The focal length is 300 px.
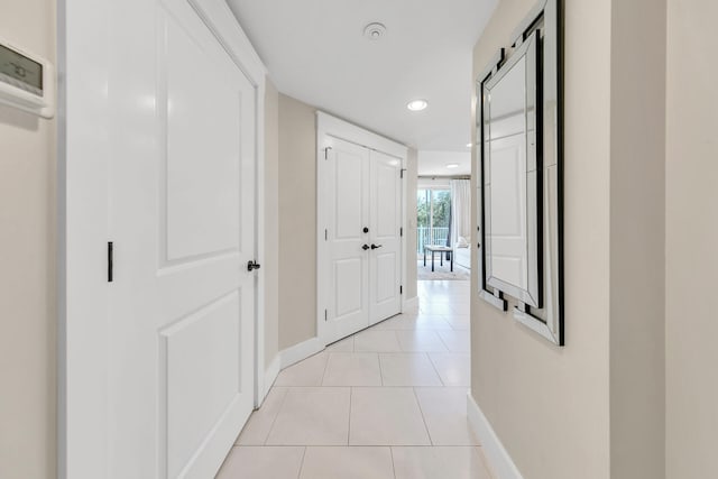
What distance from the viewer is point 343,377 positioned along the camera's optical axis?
2.23m

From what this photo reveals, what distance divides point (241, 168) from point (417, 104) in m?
1.73

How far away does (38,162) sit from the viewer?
0.59 meters

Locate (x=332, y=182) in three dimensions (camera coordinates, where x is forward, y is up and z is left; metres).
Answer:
(2.85, 0.54, 0.25)

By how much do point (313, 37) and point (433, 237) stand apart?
7809mm

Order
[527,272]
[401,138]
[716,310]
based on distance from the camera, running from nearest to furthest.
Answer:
[716,310]
[527,272]
[401,138]

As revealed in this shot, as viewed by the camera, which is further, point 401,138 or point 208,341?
point 401,138

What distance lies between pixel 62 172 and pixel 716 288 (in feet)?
4.75

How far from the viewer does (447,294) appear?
5016 mm

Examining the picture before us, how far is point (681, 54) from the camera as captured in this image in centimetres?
74

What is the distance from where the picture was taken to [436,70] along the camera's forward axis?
80.8 inches

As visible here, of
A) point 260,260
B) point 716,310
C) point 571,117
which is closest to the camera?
point 716,310

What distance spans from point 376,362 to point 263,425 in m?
1.05

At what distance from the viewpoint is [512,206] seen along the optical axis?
124 cm

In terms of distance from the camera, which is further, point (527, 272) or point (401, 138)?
point (401, 138)

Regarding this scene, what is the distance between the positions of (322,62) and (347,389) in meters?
2.19

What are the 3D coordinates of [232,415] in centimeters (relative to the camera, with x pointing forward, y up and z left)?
(152, -89, 64)

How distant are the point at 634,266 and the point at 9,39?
1.42 meters

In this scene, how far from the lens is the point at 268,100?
2.13 meters

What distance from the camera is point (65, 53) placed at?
24.9 inches

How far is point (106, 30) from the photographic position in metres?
0.74

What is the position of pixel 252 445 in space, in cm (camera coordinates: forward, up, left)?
(153, -105, 54)

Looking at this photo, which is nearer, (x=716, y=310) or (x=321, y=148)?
(x=716, y=310)
